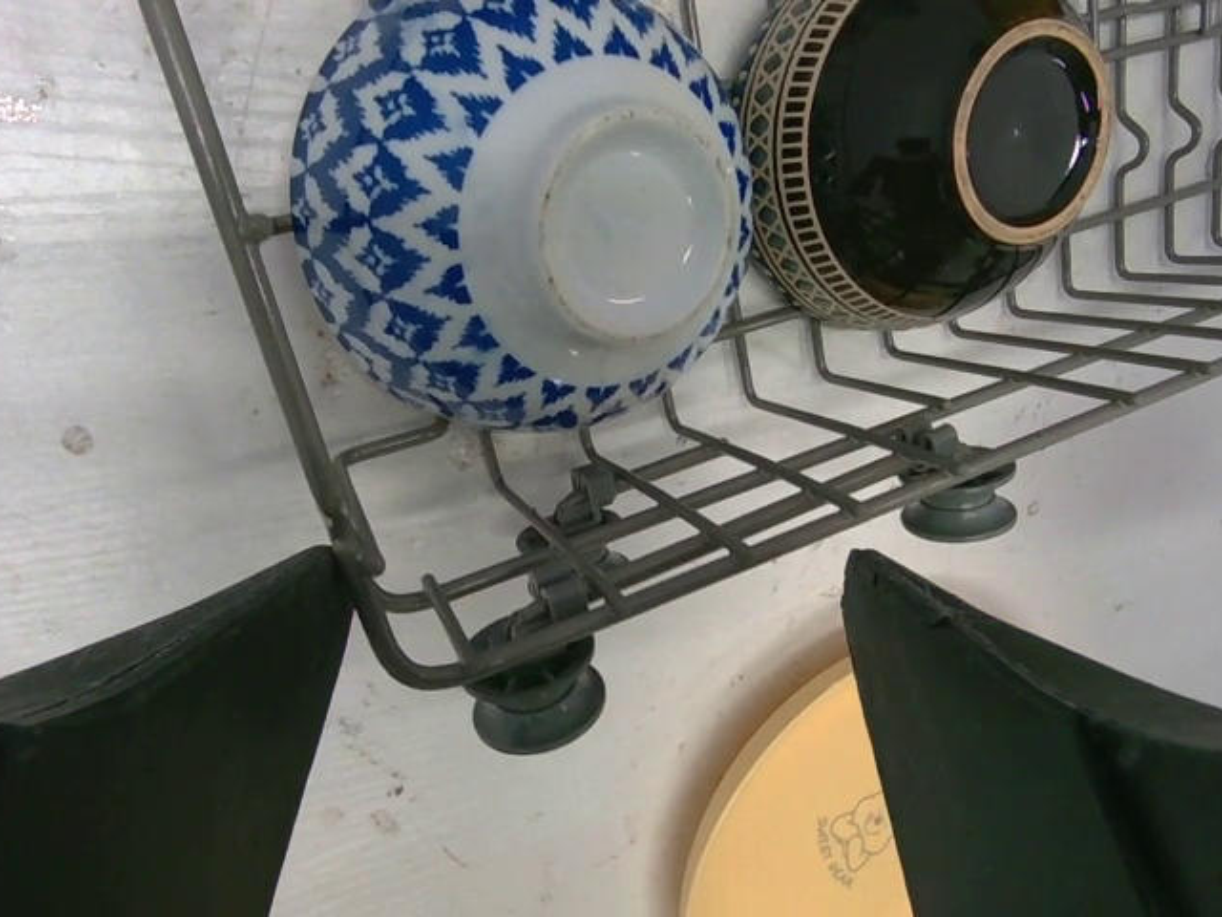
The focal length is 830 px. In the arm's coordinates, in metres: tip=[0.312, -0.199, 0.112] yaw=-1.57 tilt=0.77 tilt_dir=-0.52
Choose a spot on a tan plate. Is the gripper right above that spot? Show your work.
Tan plate: at (795, 858)
Where the gripper would land: (458, 449)
Gap right in the image ≈ 0.130 m
Gap up in the image ≈ -0.182 m
Image right, in the arm's axes = (cos(yaw), sin(yaw)) = (cos(-1.57), sin(-1.57)) = (0.001, -1.000)
Image up, in the arm's axes = (-sin(yaw), cos(yaw)) = (1.000, 0.001)
Move = gap right × image right + gap up × image up = 0.130 × (0.001, -1.000) + (-0.182) × (1.000, 0.001) = (-0.182, -0.130) m
Target = tip + move = (0.312, -0.199) + (-0.182, -0.130) = (0.130, -0.329) m
Distance to move = √((-0.182)² + (-0.130)²) = 0.224 m
Lined up (within 0.02 m)? 0.224 ≥ 0.02, so no
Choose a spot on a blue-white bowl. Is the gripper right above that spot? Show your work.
Blue-white bowl: at (520, 167)
Where the gripper would land: (458, 449)
Gap right in the image ≈ -0.005 m (measured parallel to the ground, though from here the point appears right of the landing spot)
Gap up in the image ≈ 0.069 m
Image right, in the arm's axes = (cos(yaw), sin(yaw)) = (cos(-1.57), sin(-1.57)) = (0.001, -1.000)
Image up, in the arm's axes = (-sin(yaw), cos(yaw)) = (1.000, 0.001)
Move = gap right × image right + gap up × image up = -0.005 × (0.001, -1.000) + 0.069 × (1.000, 0.001) = (0.069, 0.005) m
Target = tip + move = (0.312, -0.199) + (0.069, 0.005) = (0.381, -0.194) m
Distance to move = √(0.069² + 0.005²) = 0.069 m
Lined up (within 0.02 m)? 0.069 ≥ 0.02, so no
